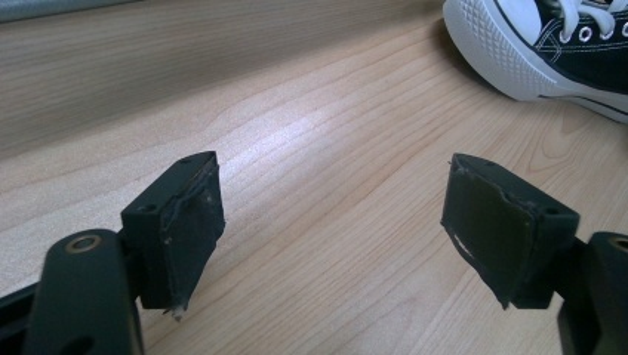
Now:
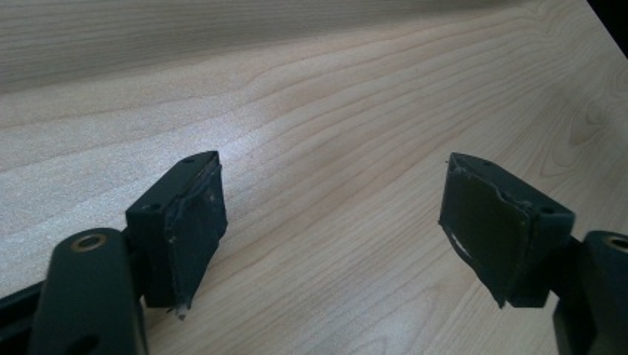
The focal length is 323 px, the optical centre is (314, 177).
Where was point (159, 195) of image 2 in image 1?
on the gripper
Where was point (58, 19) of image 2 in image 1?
[25, 89]
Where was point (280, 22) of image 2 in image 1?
[241, 56]
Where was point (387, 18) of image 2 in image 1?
[353, 33]
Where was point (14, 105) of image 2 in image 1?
out of view
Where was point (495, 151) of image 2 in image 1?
[476, 153]
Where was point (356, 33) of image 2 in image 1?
[320, 54]
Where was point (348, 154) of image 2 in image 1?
[316, 178]
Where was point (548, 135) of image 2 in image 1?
[536, 127]
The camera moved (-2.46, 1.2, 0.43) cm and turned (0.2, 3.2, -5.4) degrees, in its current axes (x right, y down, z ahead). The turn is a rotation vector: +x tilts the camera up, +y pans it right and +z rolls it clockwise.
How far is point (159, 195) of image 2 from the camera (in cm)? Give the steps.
Same point in image 1: it moves with the camera, so can't triangulate
Depth ~ 7.3 cm
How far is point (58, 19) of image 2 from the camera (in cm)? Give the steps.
Same point in image 1: (25, 89)
Lens distortion: small
With the camera's turn undone = (25, 89) rotated by (-0.2, -3.2, 5.4) degrees = (1, 56)
Disparity in x = 1 - 58 = -57 px
Pixels from centre = 1 - 314 = -313 px
Depth = (focal length * move right - pixels from centre * move ahead) / disparity = (323 * (-2.46) - (-313) * 0.43) / (-57) = (-794.58 - (-134.59)) / (-57) = -659.99 / (-57) = 11.6 cm
